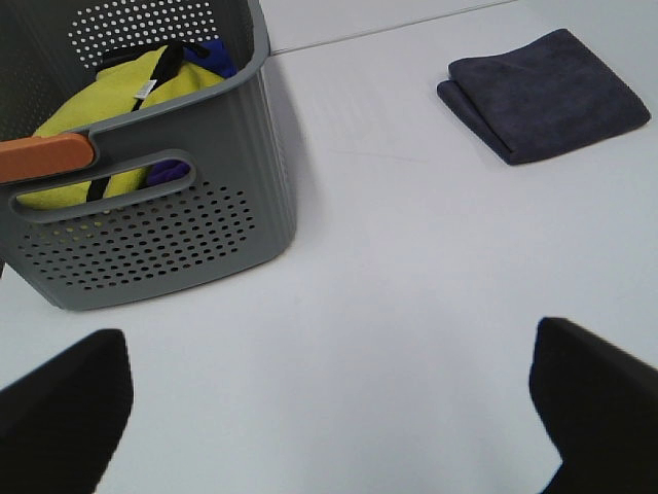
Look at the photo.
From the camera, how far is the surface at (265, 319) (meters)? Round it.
0.41 meters
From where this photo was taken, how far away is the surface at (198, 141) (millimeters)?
320 millimeters
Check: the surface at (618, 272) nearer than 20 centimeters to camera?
Nope
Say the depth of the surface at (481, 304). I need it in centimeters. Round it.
40 centimeters
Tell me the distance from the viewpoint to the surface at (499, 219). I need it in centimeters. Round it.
45 centimeters
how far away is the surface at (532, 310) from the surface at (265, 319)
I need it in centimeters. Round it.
21 centimeters
